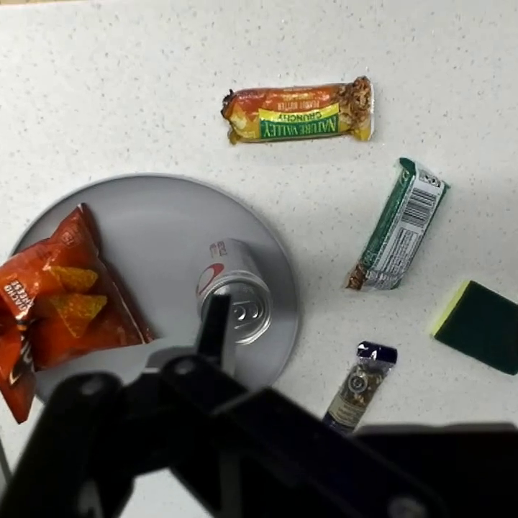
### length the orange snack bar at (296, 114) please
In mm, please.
128 millimeters

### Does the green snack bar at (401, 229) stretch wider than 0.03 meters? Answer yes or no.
yes

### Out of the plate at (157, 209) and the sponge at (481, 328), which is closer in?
the plate

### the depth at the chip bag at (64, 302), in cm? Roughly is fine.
43 centimeters

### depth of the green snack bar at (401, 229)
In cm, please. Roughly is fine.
49 centimeters

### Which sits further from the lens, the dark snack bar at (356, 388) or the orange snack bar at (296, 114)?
the dark snack bar

